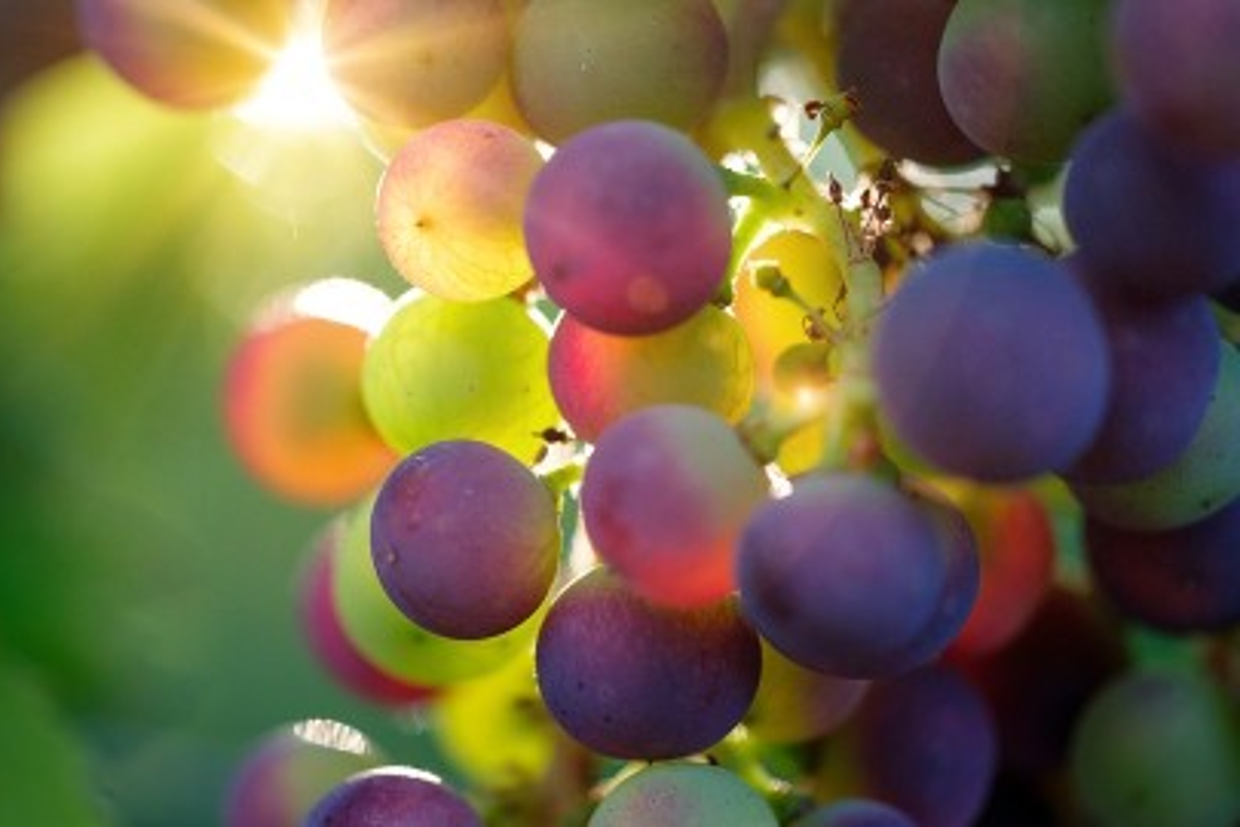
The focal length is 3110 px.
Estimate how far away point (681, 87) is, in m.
0.220
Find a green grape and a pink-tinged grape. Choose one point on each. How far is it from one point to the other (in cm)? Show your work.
Green grape: pixel (399, 629), depth ≈ 24.4 cm
Pink-tinged grape: pixel (993, 362), depth ≈ 19.4 cm
Gap across the image ≈ 4.4 cm
Depth gap = 24.4 − 19.4 = 5.0 cm
Total distance = √(gap across the image² + depth gap²) = √(4.4² + 5.0²) = 6.7 cm
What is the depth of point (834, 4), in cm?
22.6
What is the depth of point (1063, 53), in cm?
20.9
